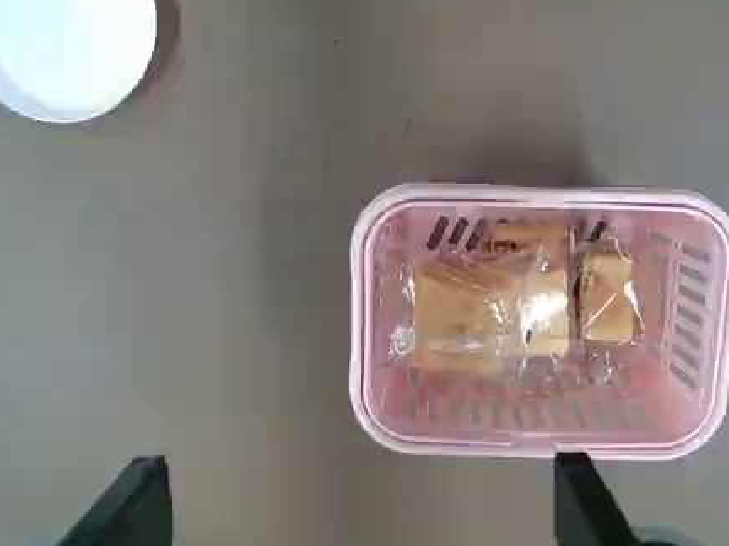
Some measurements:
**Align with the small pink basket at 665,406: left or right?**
right

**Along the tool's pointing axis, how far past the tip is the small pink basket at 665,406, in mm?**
329 millimeters

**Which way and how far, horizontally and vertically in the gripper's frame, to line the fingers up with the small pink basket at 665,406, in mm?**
207 millimeters to the right; 120 millimeters down

